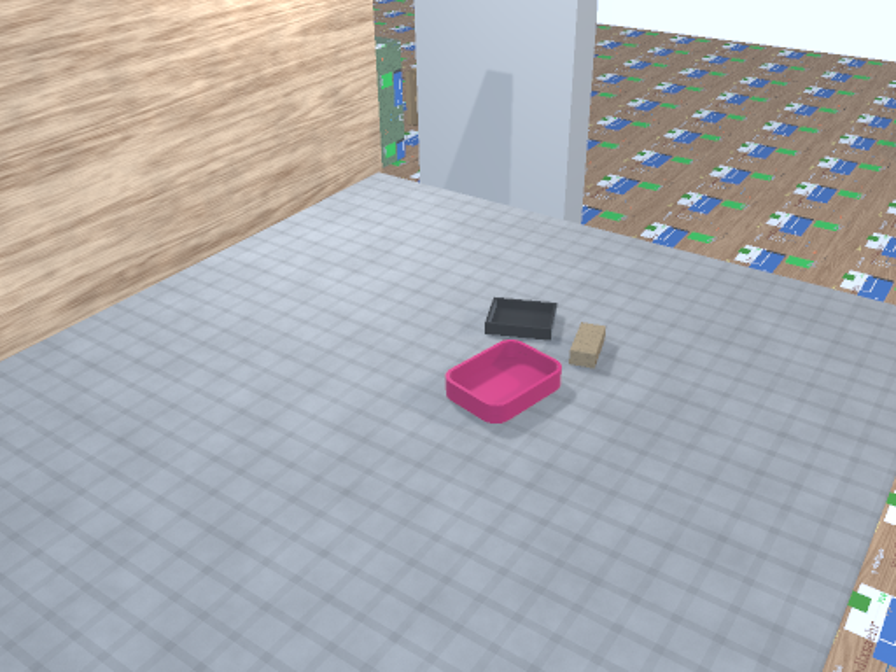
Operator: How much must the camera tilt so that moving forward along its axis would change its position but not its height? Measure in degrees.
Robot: 32 degrees
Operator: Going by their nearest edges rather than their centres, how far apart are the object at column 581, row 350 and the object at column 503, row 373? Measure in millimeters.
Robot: 34 mm
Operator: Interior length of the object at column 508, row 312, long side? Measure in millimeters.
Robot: 82 mm
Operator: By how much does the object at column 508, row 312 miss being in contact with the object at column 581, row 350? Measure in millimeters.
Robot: 35 mm
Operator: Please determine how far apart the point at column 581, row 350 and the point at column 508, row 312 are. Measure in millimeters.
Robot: 156 mm
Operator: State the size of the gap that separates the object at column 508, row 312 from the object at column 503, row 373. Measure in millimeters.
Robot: 48 mm
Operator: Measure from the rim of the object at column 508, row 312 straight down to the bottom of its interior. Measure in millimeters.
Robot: 14 mm
